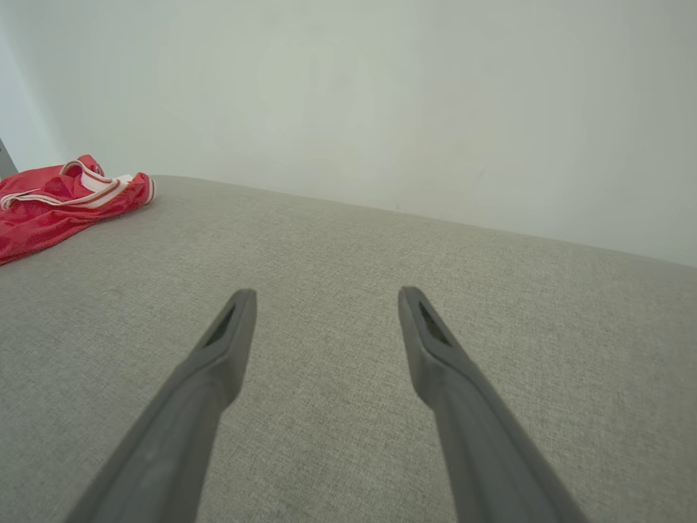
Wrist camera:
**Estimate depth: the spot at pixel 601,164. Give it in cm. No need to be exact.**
46 cm.

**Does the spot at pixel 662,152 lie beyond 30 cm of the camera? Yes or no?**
Yes.

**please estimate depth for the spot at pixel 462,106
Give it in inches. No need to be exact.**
20 in.

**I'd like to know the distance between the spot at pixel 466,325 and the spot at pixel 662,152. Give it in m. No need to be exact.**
0.39 m.

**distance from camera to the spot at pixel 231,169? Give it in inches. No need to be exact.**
29 in.

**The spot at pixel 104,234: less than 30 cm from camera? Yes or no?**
No.

